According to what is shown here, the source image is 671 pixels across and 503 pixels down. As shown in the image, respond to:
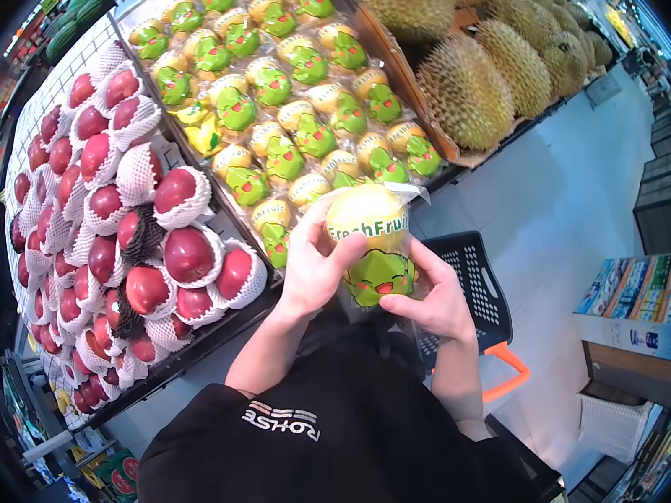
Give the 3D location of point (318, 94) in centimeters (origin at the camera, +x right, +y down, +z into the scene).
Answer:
(-3.2, -28.7, 40.6)

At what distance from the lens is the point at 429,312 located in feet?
0.812

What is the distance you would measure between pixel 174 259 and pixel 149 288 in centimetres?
7.6

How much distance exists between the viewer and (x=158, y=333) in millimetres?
383

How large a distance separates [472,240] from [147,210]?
1.094m

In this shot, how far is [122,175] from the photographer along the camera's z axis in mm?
287

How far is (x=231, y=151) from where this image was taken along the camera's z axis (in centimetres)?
39.8

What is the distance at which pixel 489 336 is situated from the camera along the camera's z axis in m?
0.816

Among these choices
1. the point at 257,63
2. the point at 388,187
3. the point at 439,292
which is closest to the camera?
the point at 388,187

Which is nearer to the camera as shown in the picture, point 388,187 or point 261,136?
point 388,187

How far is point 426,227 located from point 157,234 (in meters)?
1.254

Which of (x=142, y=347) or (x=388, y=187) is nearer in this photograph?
(x=388, y=187)

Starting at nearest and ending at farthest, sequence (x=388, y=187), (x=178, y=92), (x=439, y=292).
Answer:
(x=388, y=187), (x=439, y=292), (x=178, y=92)

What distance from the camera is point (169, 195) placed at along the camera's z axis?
328 millimetres

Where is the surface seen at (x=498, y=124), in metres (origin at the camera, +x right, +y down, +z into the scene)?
(0.301, -0.239, 0.367)

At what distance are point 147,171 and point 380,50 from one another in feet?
1.500

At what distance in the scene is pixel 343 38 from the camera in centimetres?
35.6

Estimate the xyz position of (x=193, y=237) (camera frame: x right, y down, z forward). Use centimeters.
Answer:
(-22.6, -2.4, 36.9)

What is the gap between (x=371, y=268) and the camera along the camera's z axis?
0.229 m

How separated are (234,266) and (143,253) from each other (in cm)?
16.8

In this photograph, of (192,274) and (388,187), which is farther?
(192,274)

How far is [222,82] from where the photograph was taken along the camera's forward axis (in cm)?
34.4

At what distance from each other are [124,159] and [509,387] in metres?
1.039
